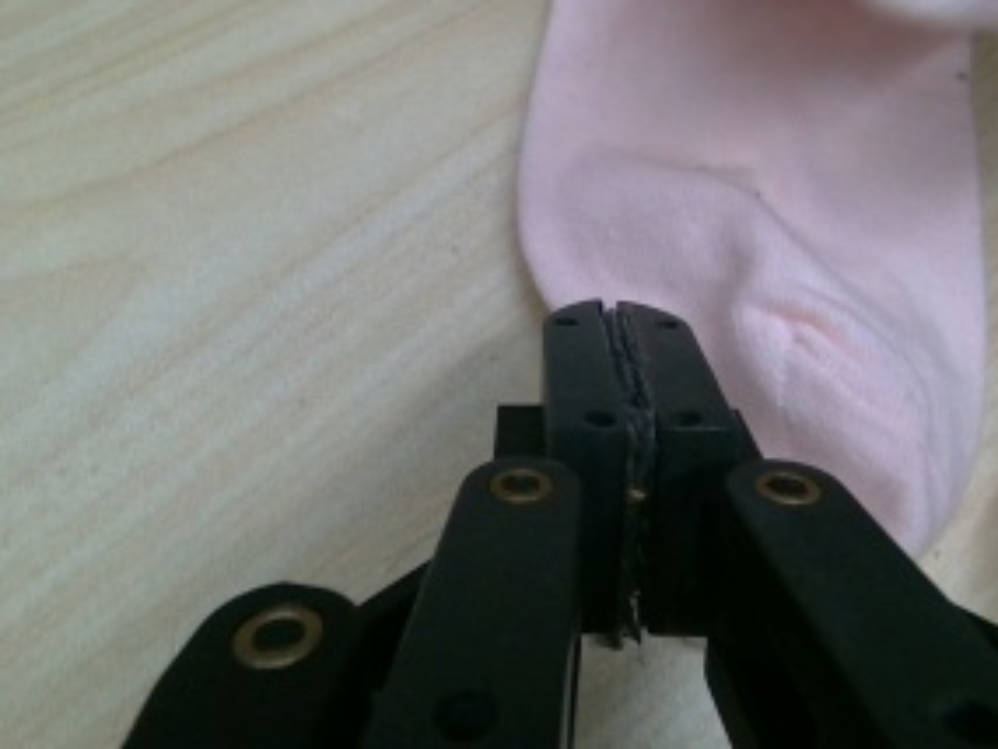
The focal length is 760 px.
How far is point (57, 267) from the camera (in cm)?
11.0
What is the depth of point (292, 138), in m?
0.122
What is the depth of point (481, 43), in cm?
13.3
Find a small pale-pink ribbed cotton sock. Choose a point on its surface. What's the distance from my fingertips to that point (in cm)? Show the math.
Where the fingertips would meet: at (615, 372), depth: about 11.2 cm
Small pale-pink ribbed cotton sock: at (751, 176), depth: about 12.6 cm
Forward = object depth - fingertip depth = 12.6 - 11.2 = 1.4 cm
Right of the fingertips: about 2.4 cm
Down from the fingertips: about -3.2 cm
Total distance = sqrt(forward^2 + right^2 + down^2) = sqrt(1.4^2 + 2.4^2 + (-3.2)^2) = 4.2 cm
